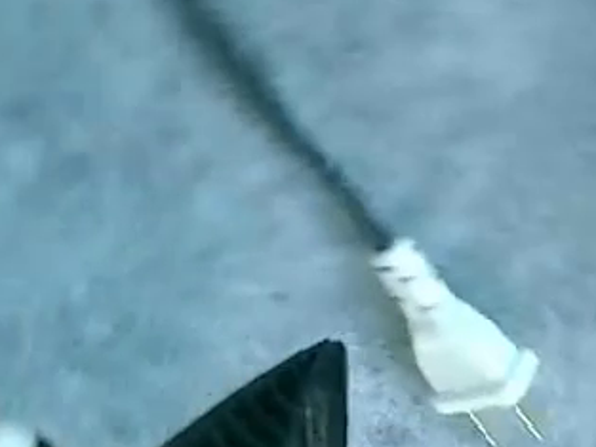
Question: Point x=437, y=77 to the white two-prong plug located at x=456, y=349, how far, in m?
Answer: 0.059m.

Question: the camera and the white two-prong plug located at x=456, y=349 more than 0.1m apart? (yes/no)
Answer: Yes.

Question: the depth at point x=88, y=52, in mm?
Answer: 166mm.

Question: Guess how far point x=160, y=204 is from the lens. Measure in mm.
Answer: 176mm.

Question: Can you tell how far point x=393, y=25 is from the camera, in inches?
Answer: 6.2in.

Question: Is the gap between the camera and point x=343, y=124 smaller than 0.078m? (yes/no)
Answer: No.

